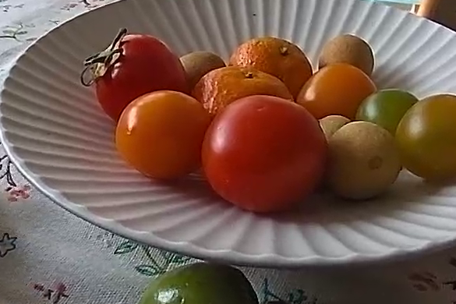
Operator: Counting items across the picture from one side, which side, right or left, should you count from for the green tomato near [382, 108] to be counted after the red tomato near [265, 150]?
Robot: left
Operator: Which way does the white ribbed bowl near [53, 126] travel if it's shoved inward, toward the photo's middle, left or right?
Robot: right
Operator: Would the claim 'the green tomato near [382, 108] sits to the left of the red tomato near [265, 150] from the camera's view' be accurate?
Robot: no
